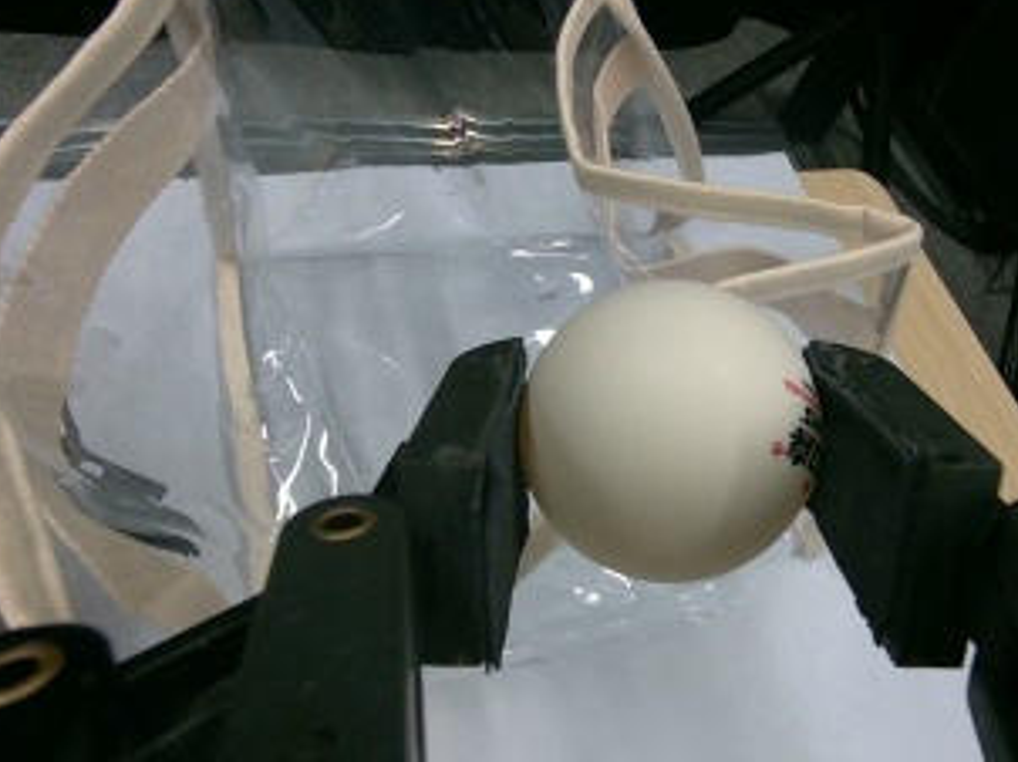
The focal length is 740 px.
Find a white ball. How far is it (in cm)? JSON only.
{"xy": [669, 450], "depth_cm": 8.3}
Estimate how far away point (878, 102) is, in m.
1.34
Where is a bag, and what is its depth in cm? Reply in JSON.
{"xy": [210, 301], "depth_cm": 33.8}
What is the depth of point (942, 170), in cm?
149.2
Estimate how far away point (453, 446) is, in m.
0.07
